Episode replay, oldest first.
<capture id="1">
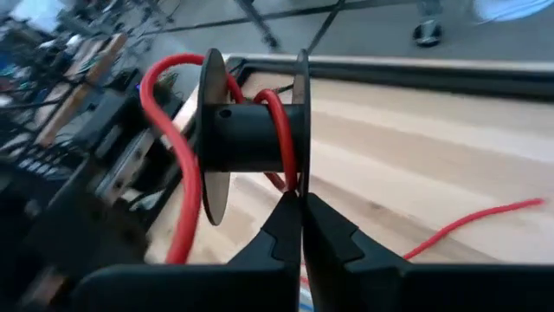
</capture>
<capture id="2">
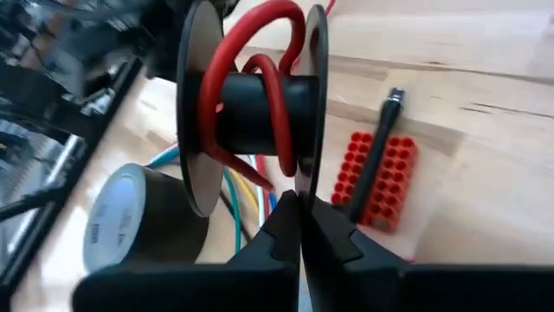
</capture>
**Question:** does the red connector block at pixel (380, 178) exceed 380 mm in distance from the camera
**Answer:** No.

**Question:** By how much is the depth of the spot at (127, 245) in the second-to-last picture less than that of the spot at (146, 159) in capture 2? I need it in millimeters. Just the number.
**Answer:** 284

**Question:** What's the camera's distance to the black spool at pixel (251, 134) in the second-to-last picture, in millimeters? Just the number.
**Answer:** 112

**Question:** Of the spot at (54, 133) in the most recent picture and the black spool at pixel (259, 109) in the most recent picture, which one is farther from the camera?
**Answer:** spot at (54, 133) in the most recent picture

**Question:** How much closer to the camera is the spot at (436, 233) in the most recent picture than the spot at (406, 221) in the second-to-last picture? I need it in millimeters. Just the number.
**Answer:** 95

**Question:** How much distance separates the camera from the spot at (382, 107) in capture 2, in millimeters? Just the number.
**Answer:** 202

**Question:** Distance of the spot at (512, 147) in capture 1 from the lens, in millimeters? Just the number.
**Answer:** 239

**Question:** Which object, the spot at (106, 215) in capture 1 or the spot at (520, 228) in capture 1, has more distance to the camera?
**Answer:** spot at (520, 228) in capture 1

